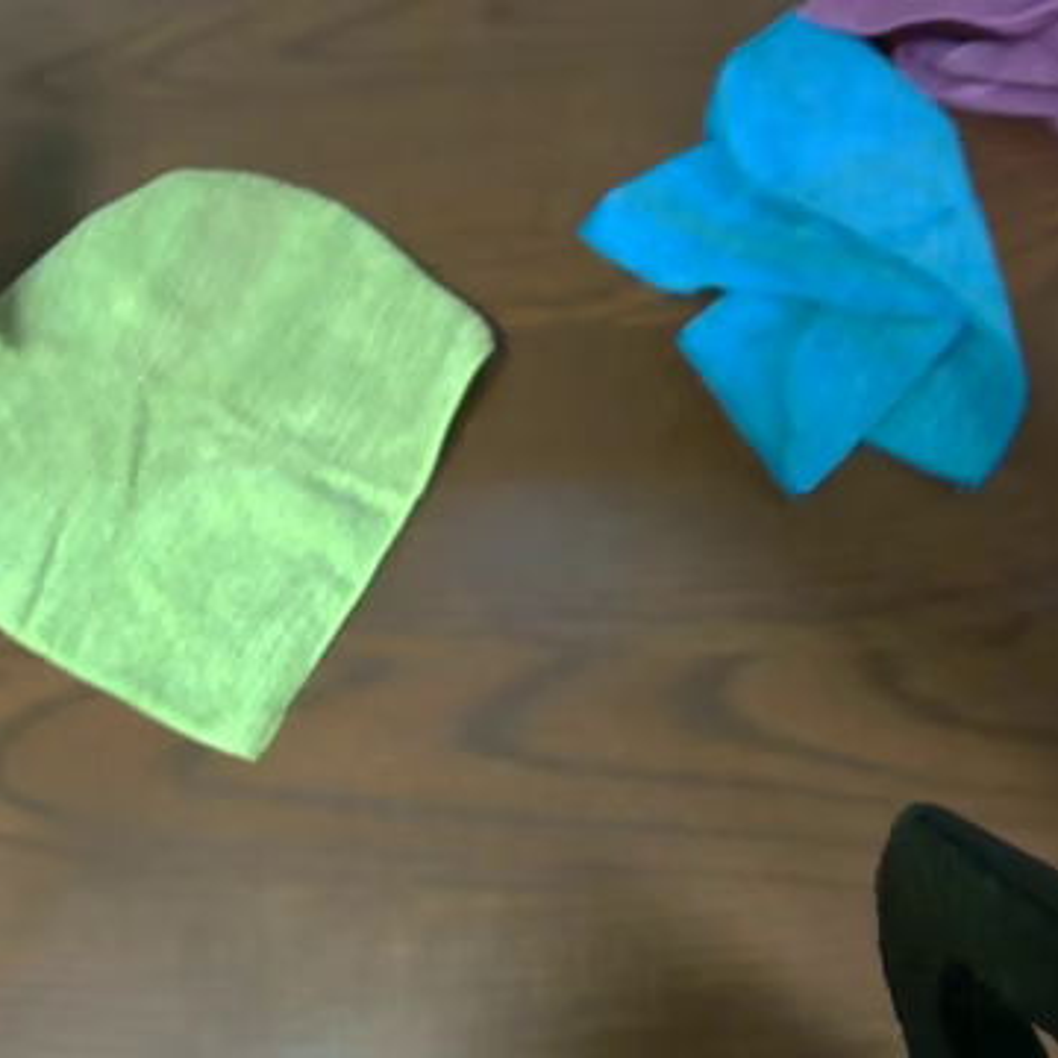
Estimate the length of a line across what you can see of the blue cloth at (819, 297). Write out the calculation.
True span ≈ 16.9 cm
Opposite edges: (710, 386), (967, 180)
Apparent span = √((967 - 710)² + (386 - 180)²) = 329 px
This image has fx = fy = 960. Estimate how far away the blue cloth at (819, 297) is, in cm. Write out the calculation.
Depth = focal length · true span / apparent span = 960 · 16.9 / 329 = 49.3 cm
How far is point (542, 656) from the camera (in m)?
0.426
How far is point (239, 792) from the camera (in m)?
0.422
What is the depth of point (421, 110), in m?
0.581
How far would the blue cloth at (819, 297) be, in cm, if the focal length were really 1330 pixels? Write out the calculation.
Depth = focal length · true span / apparent span = 1330 · 16.9 / 329 = 68.3 cm
